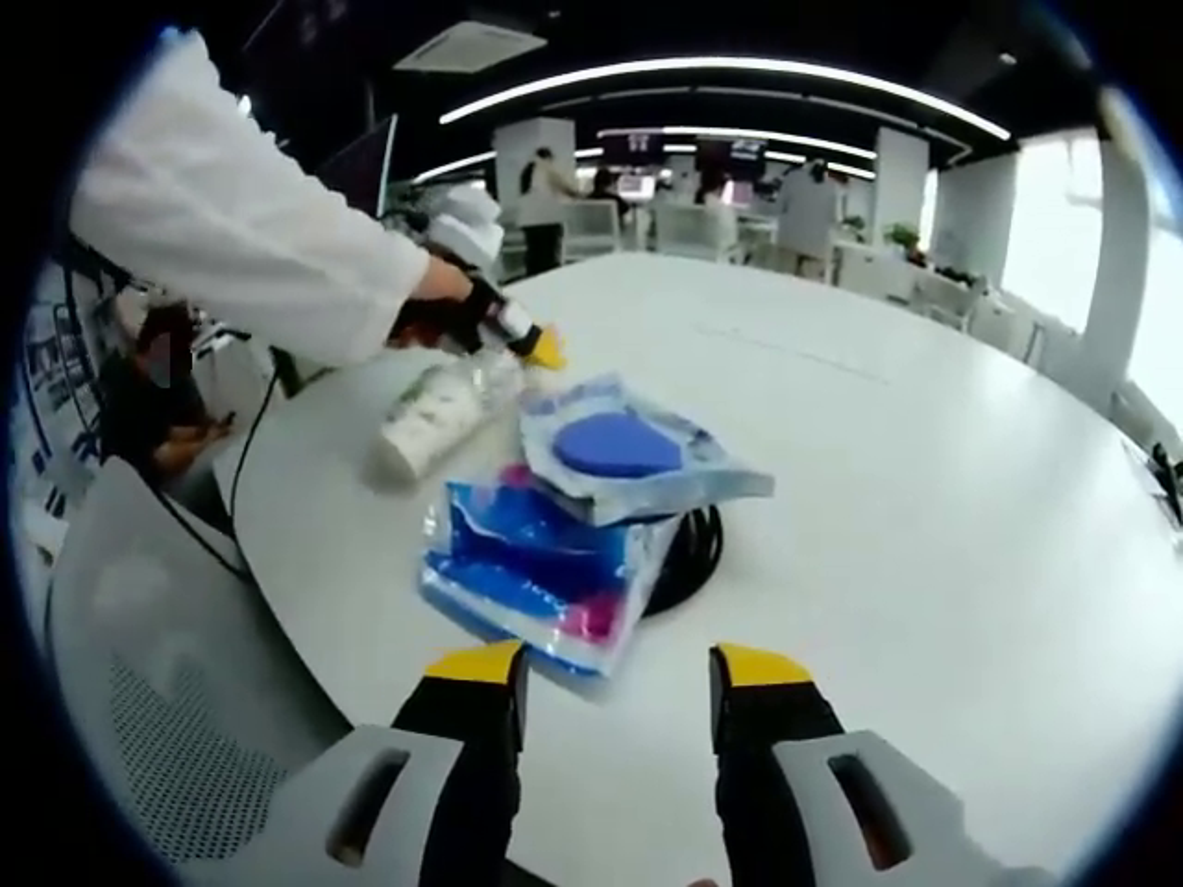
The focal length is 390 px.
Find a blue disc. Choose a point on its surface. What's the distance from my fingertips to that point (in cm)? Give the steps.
Where the fingertips would meet: at (643, 620), depth ≈ 12.8 cm
Blue disc: at (605, 444), depth ≈ 25.7 cm
Ahead = object depth - fingertip depth = 25.7 - 12.8 = 12.9 cm
Right of the fingertips ≈ -1.5 cm
Down from the fingertips ≈ -6.7 cm
Distance = √(ahead² + right² + down²) = √(12.9² + (-1.5)² + (-6.7)²) = 14.6 cm
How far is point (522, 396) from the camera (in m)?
0.381
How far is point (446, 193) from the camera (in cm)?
24.8
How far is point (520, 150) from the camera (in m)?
3.616
